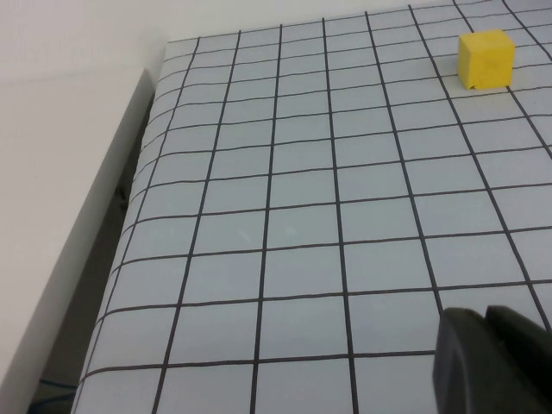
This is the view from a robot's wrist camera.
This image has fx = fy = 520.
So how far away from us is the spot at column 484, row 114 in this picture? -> About 41.6 centimeters
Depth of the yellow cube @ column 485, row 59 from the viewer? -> About 42.7 centimeters
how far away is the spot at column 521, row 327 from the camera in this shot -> About 10.1 centimeters
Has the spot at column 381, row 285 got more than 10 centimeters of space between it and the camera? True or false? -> True
